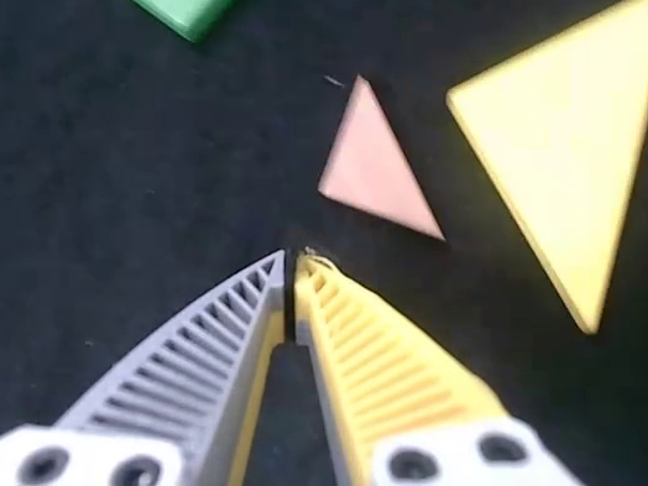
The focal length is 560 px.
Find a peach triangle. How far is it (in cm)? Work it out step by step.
Position in the image: (372, 168)
Edge pixels: (323, 195), (405, 155)
Span in pixels = √((405 - 323)² + (195 - 155)²) = 91 px
Actual span ≈ 2.4 cm
Depth = focal length · actual span / span in pixels = 560 · 2.4 / 91 = 14.8 cm
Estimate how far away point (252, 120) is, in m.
0.170
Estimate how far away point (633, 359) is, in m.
0.136
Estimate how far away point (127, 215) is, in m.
0.169
